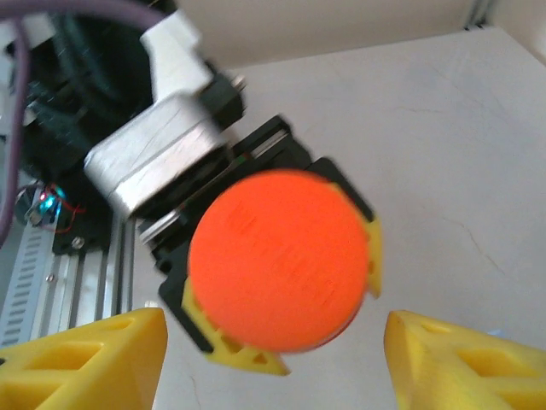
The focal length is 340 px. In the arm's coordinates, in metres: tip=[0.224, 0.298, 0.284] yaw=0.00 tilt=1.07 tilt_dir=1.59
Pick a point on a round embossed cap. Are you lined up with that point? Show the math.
Round embossed cap: at (277, 260)
Where the gripper would land if lowered straight down: (276, 324)
Error right in the image ≈ 0.001 m
Error up in the image ≈ 0.011 m
Image right, in the arm's axes = (cos(yaw), sin(yaw)) = (cos(0.00), sin(0.00)) = (1.000, 0.000)
Image up, in the arm's axes = (-sin(yaw), cos(yaw)) = (0.000, 1.000)
Move = error right * image right + error up * image up = 0.001 * (1.000, 0.000) + 0.011 * (0.000, 1.000) = (0.001, 0.011) m
Target = tip + move = (0.224, 0.298) + (0.001, 0.011) = (0.225, 0.309) m
Distance to move = sqrt(0.001^2 + 0.011^2) = 0.011 m
Lined up (within 0.02 m)? 0.011 < 0.02, so yes
